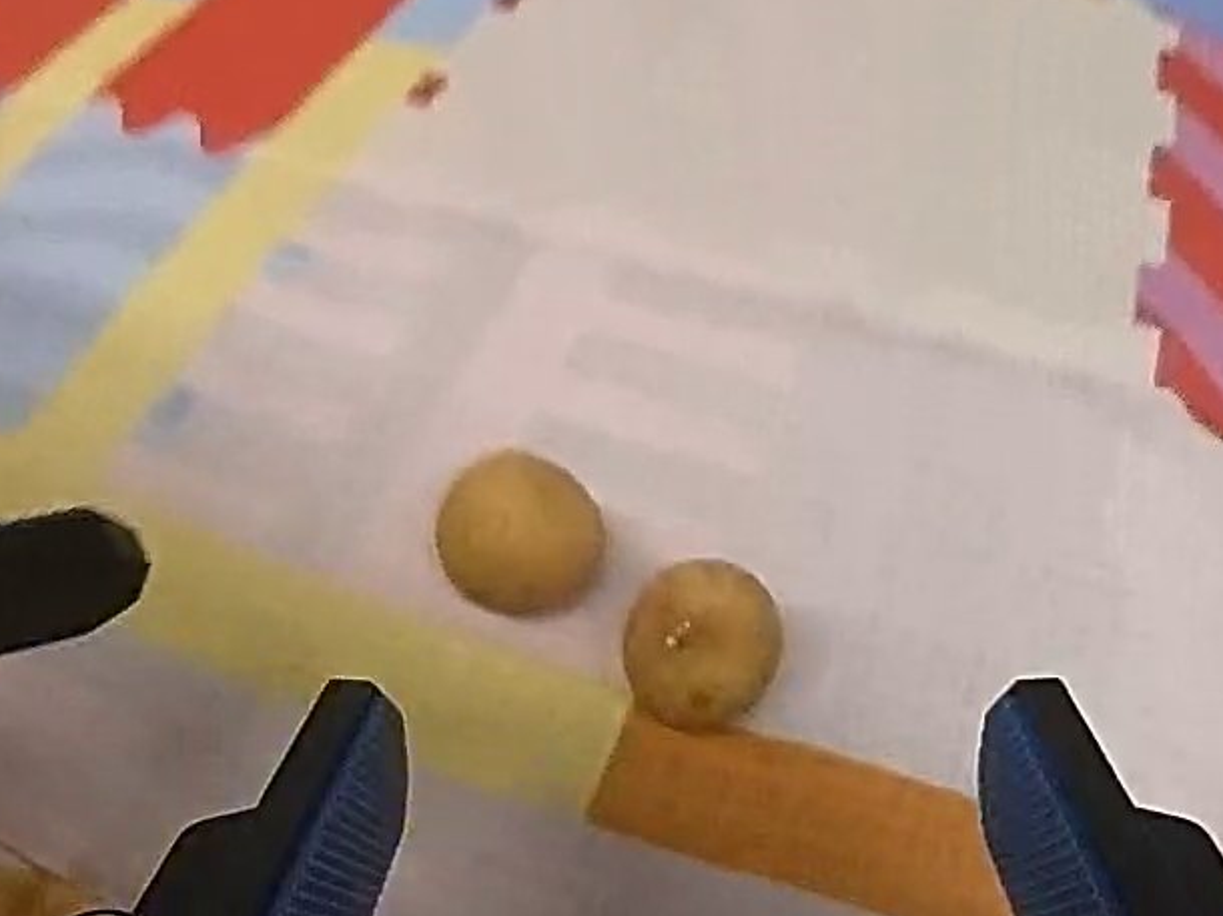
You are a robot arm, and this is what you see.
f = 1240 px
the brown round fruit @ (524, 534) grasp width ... 1 inch
